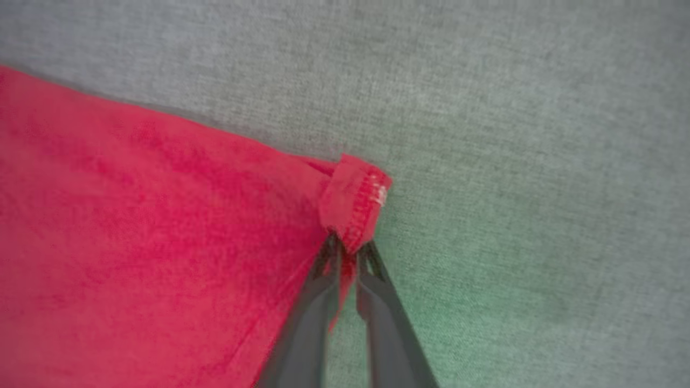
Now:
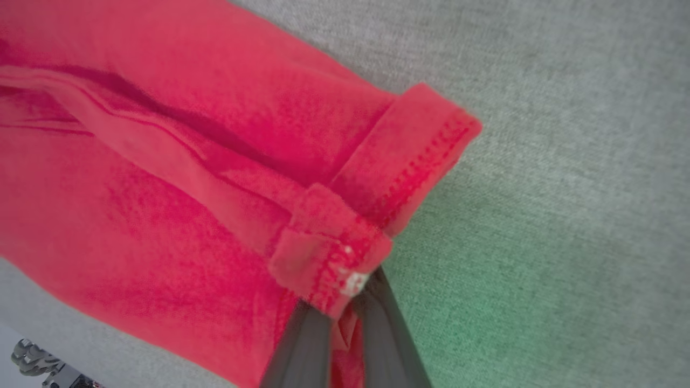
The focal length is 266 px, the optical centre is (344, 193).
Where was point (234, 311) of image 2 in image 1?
out of view
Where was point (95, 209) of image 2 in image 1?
out of view
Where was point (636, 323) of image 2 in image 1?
out of view
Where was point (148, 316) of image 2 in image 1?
out of view
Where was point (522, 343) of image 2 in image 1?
out of view
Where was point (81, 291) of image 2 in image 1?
out of view
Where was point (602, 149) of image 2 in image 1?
out of view
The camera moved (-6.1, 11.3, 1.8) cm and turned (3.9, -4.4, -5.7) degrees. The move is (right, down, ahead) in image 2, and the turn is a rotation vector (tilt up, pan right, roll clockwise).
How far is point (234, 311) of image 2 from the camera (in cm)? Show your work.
In image 1: out of view, so can't triangulate
Estimated depth: about 10.2 cm
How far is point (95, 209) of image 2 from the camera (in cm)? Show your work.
In image 1: out of view, so can't triangulate
Estimated depth: about 10.7 cm
